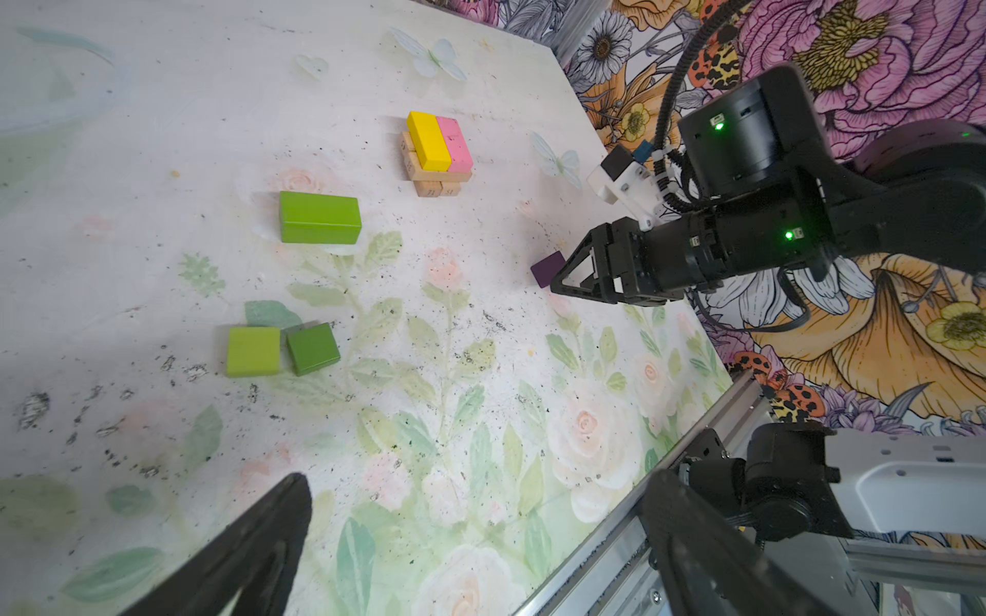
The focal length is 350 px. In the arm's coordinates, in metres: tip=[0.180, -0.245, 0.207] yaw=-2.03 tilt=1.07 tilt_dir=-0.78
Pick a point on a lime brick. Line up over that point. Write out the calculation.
Lime brick: pixel (319, 218)
Spot straight below the gripper: (339, 505)
Offset right in the image ~ -0.057 m
Offset up in the image ~ 0.193 m
Image right, in the arm's axes = (cos(yaw), sin(yaw)) = (cos(-2.03), sin(-2.03)) = (-0.443, -0.896)
Image up, in the arm's axes = (-sin(yaw), cos(yaw)) = (0.896, -0.443)
Move = offset right * image right + offset up * image up = -0.057 * (-0.443, -0.896) + 0.193 * (0.896, -0.443) = (0.198, -0.034) m
Target = tip + move = (0.180, -0.245) + (0.198, -0.034) = (0.378, -0.279) m
Distance to move = sqrt(0.198**2 + (-0.034)**2) = 0.201 m
Already lined up (within 0.02 m)? 0.201 >= 0.02, so no
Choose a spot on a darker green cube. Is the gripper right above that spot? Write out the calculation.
Darker green cube: pixel (312, 348)
Spot straight below the gripper: (339, 505)
Offset right in the image ~ -0.039 m
Offset up in the image ~ 0.095 m
Image right, in the arm's axes = (cos(yaw), sin(yaw)) = (cos(-2.03), sin(-2.03)) = (-0.443, -0.896)
Image up, in the arm's axes = (-sin(yaw), cos(yaw)) = (0.896, -0.443)
Move = offset right * image right + offset up * image up = -0.039 * (-0.443, -0.896) + 0.095 * (0.896, -0.443) = (0.102, -0.007) m
Target = tip + move = (0.180, -0.245) + (0.102, -0.007) = (0.282, -0.252) m
Distance to move = sqrt(0.102**2 + (-0.007)**2) = 0.102 m
Lined up (within 0.02 m)? 0.102 >= 0.02, so no
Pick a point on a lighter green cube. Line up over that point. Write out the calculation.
Lighter green cube: pixel (253, 351)
Spot straight below the gripper: (339, 505)
Offset right in the image ~ -0.074 m
Offset up in the image ~ 0.087 m
Image right, in the arm's axes = (cos(yaw), sin(yaw)) = (cos(-2.03), sin(-2.03)) = (-0.443, -0.896)
Image up, in the arm's axes = (-sin(yaw), cos(yaw)) = (0.896, -0.443)
Move = offset right * image right + offset up * image up = -0.074 * (-0.443, -0.896) + 0.087 * (0.896, -0.443) = (0.111, 0.028) m
Target = tip + move = (0.180, -0.245) + (0.111, 0.028) = (0.291, -0.217) m
Distance to move = sqrt(0.111**2 + 0.028**2) = 0.114 m
Already lined up (within 0.02 m)? 0.114 >= 0.02, so no
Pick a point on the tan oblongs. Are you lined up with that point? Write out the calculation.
Tan oblongs: pixel (438, 184)
Spot straight below the gripper: (339, 505)
Offset right in the image ~ 0.050 m
Offset up in the image ~ 0.294 m
Image right, in the arm's axes = (cos(yaw), sin(yaw)) = (cos(-2.03), sin(-2.03)) = (-0.443, -0.896)
Image up, in the arm's axes = (-sin(yaw), cos(yaw)) = (0.896, -0.443)
Move = offset right * image right + offset up * image up = 0.050 * (-0.443, -0.896) + 0.294 * (0.896, -0.443) = (0.241, -0.175) m
Target = tip + move = (0.180, -0.245) + (0.241, -0.175) = (0.421, -0.420) m
Distance to move = sqrt(0.241**2 + (-0.175)**2) = 0.298 m
Lined up (within 0.02 m)? 0.298 >= 0.02, so no
